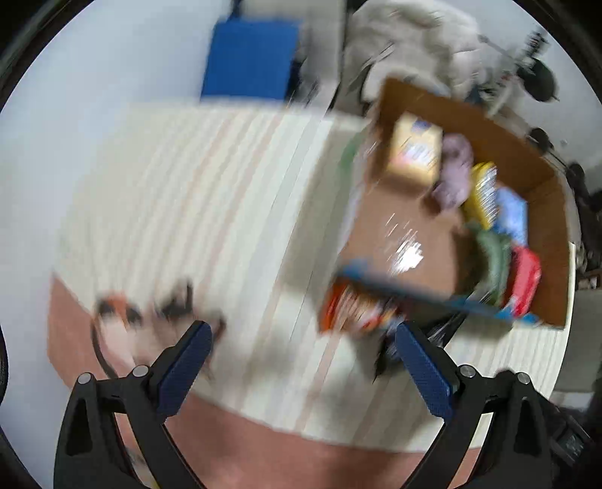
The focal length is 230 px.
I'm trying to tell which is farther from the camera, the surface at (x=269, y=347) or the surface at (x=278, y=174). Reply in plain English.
Of the surface at (x=269, y=347) and the surface at (x=278, y=174), the more remote from the camera is the surface at (x=278, y=174).
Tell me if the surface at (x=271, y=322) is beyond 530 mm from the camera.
no
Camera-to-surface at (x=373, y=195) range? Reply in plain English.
The photo places the surface at (x=373, y=195) at a depth of 281 mm.
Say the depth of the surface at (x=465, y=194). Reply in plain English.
The surface at (x=465, y=194) is at a depth of 240 mm.
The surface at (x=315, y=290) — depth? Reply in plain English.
Relative to the camera, the surface at (x=315, y=290) sits at a depth of 271 mm.
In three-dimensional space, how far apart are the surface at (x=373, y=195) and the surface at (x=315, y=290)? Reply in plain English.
The surface at (x=315, y=290) lies at a distance from the surface at (x=373, y=195) of about 142 mm.
